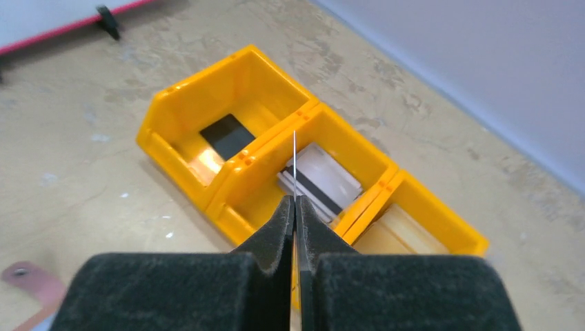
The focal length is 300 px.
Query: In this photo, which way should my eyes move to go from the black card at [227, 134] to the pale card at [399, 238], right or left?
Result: Right
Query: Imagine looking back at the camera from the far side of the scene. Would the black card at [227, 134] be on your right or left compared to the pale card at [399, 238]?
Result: Right
